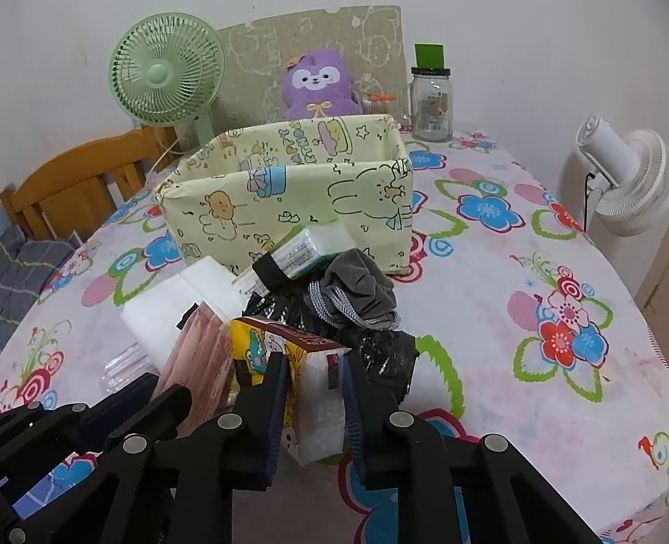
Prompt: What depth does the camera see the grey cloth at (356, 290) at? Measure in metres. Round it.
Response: 0.18 metres.

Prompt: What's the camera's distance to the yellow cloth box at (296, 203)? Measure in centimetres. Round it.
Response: 21 centimetres.

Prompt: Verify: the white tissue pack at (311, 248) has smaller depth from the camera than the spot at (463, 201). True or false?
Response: True.

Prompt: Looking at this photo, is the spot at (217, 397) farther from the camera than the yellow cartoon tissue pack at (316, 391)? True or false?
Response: True.

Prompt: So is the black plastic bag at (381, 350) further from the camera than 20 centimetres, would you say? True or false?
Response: False.

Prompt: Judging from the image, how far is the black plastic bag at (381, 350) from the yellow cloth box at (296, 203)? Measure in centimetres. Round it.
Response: 11 centimetres.

